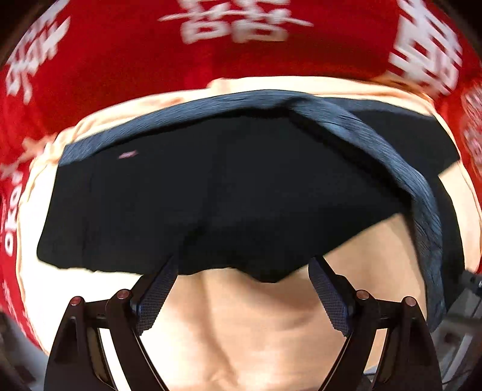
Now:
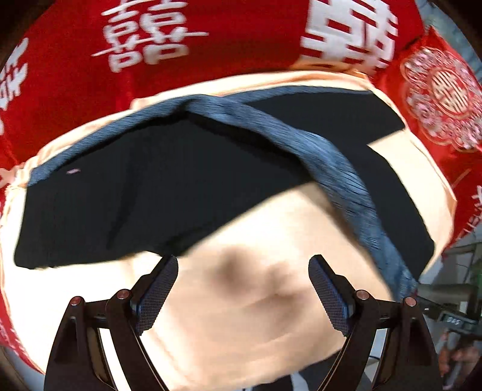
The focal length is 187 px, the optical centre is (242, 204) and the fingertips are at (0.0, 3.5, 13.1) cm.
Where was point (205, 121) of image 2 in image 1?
[309, 125]
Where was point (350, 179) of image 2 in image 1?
[435, 219]
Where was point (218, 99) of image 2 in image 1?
[333, 107]
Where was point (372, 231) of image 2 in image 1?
[434, 268]
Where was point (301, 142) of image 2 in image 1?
[415, 182]
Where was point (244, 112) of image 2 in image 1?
[366, 133]
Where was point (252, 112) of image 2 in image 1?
[375, 136]
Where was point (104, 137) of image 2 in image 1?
[178, 119]
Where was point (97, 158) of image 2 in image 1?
[164, 143]
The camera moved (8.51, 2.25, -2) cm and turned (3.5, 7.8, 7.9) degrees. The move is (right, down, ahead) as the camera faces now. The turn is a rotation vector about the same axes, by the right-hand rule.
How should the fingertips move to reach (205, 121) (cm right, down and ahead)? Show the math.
Match in image 1: (309, 125)
Lens distortion: too large to triangulate
Depth ~ 22.0 cm
Right of the camera ~ -4.8 cm
Down from the camera ~ -10.6 cm
Offset = (right, down, depth) - fingertips = (-4.8, -10.6, 22.0) - (0.0, 3.5, 13.1) = (-4.8, -14.1, 8.9) cm
Between the fingers? no
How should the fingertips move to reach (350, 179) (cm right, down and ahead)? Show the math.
Match in image 1: (435, 219)
Lens distortion: too large to triangulate
Depth ~ 17.3 cm
Right of the camera ~ 11.4 cm
Down from the camera ~ -2.6 cm
Offset = (right, down, depth) - fingertips = (11.4, -2.6, 17.3) - (0.0, 3.5, 13.1) = (11.4, -6.1, 4.2) cm
Between the fingers? no
